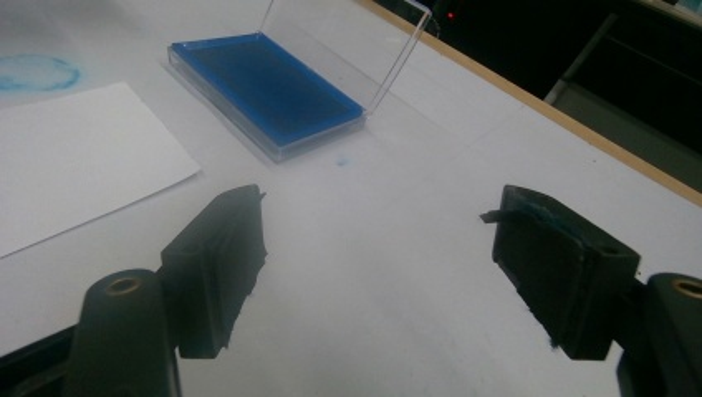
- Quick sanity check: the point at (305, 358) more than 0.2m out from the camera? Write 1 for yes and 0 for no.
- 0
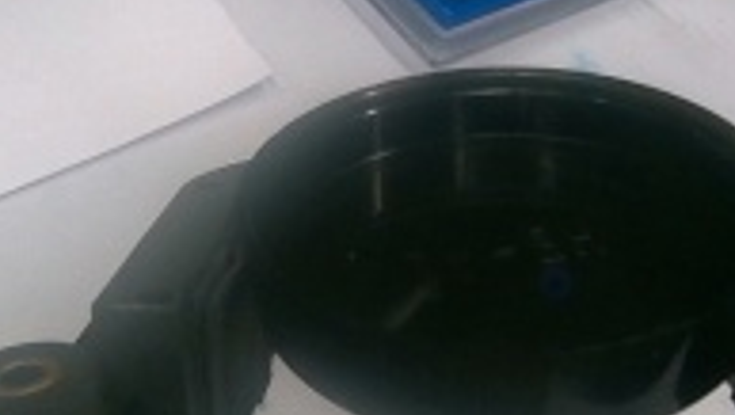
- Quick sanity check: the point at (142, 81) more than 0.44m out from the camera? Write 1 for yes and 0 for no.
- 0
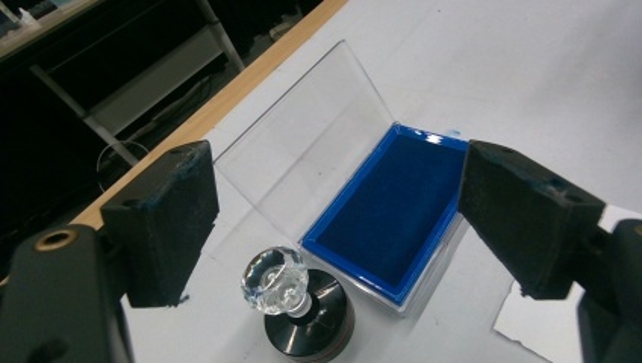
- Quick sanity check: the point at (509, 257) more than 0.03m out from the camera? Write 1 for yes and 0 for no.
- 1
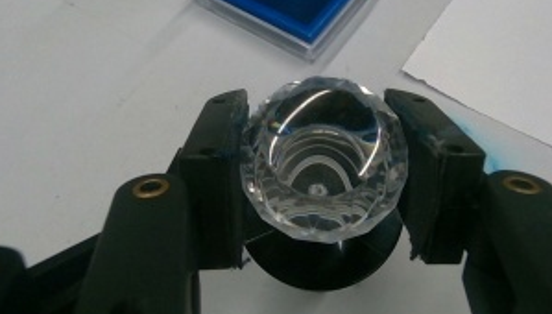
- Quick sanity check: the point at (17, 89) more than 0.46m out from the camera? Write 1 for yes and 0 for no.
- 0
